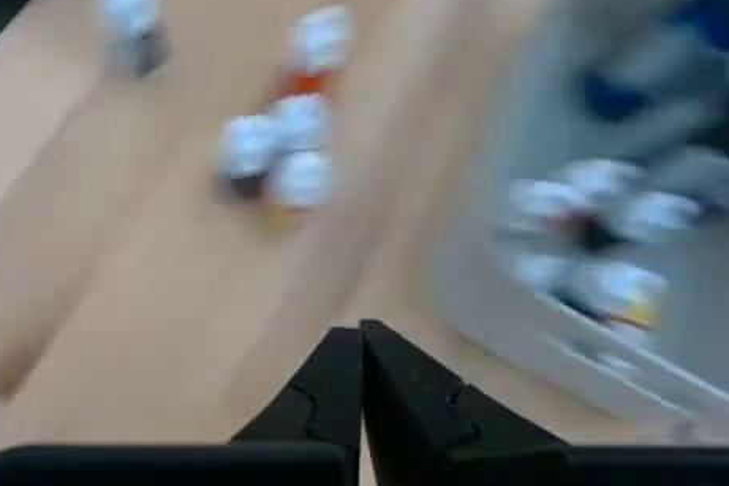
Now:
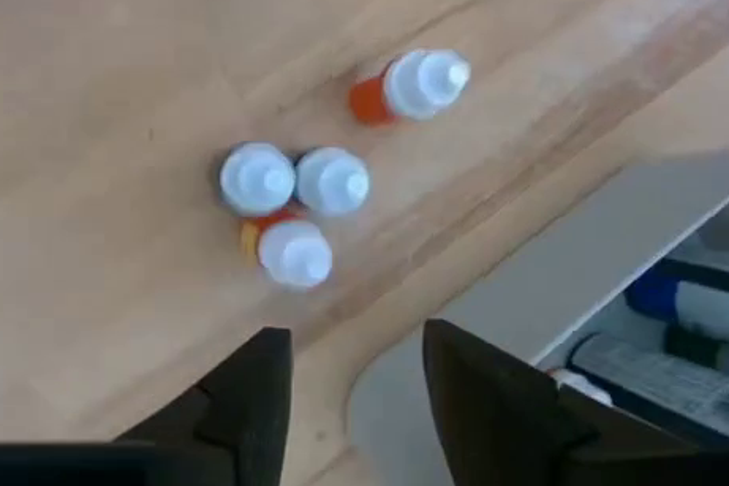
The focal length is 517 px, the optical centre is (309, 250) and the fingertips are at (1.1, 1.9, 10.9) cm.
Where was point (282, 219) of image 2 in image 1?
[277, 165]
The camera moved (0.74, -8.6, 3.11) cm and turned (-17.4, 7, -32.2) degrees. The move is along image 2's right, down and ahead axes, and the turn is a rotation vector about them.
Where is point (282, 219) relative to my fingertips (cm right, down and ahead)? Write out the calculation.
Same point in image 1: (277, 165)
Lens distortion: small
Without the rotation = (277, 165) rotated by (17.4, -7, 32.2) degrees = (312, -27)
Parallax in y = -27 − 219 = -246 px
Pixels from centre = -27 − 250 = -277 px
Depth = (focal length × move down − pixels from centre × move ahead) / parallax = (517 × (-8.6) − (-277) × 3.11) / (-246) = (-4446.2 − (-861.47)) / (-246) = -3584.73 / (-246) = 14.6 cm
Right of the camera = (x − centre x) × depth / focal length = (282 − 309) × 14.6 / 517 = -0.8 cm
Down from the camera = (y − centre y) × depth / focal length = (219 − 250) × 14.6 / 517 = -0.9 cm
Offset = (right, down, depth) − fingertips = (-0.8, -0.9, 14.6) − (1.1, 1.9, 10.9) = (-1.9, -2.8, 3.7) cm
Would closing now pinch that exact spot? no
